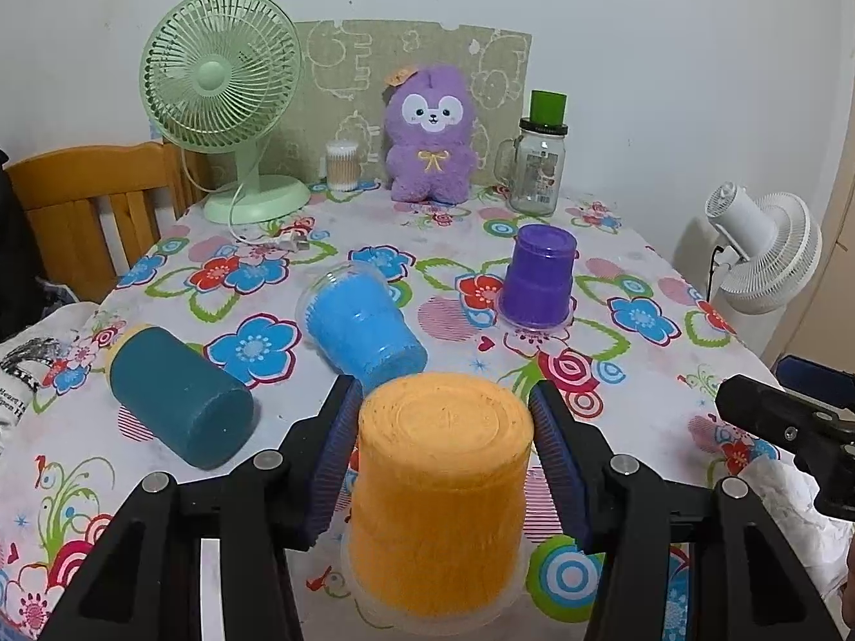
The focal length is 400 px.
If told to leave out the wider object, which of the fuzzy purple plush rabbit or the purple cup at (540, 276) would you keep? Answer in JSON. Answer: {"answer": "the purple cup"}
A point further along the ray from the blue cup at (350, 316) past the purple cup at (540, 276) lies on which side of the purple cup at (540, 276), left or right? Answer in JSON. Answer: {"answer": "right"}
To wedge a folded napkin into the gap between the blue cup at (350, 316) and the purple cup at (540, 276), which side of the blue cup at (350, 316) should it go against, from the camera's view: right or left? Answer in JSON. Answer: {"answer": "right"}
Would the fuzzy purple plush rabbit slide through a gap that the purple cup at (540, 276) only barely fits through? Answer in JSON. Answer: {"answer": "no"}
